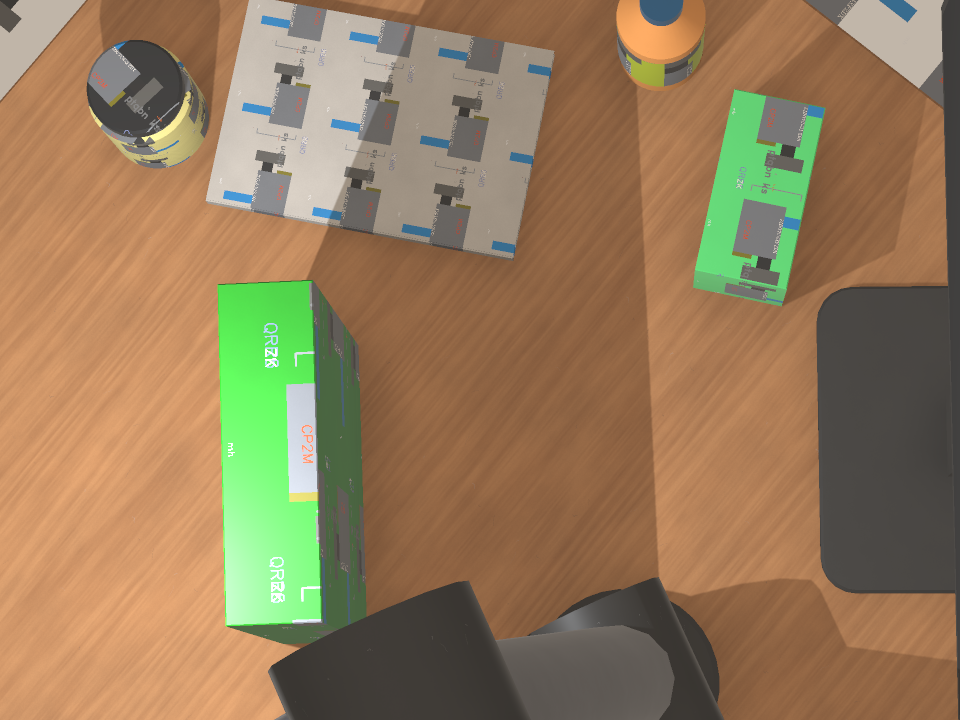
Give me the range from the camera to the jar at pixel (147, 103).
A. 3.1 metres
B. 5.0 metres
C. 1.9 metres
D. 1.2 metres

C. 1.9 metres

From the jar at pixel (147, 103), how far is the box at pixel (290, 463)?
A. 0.3 metres
B. 0.7 metres

A. 0.3 metres

Is the box at pixel (290, 463) less than 2 metres out from the lens?
A. No
B. Yes

B. Yes

How far would I have to move to get from the book at pixel (381, 128) to the spot at pixel (103, 600) in a straight line?
A. 0.1 metres
B. 0.4 metres
C. 0.2 metres

B. 0.4 metres

depth of the book at pixel (381, 128)
A. 0.6 metres
B. 2.0 metres
C. 1.1 metres

B. 2.0 metres

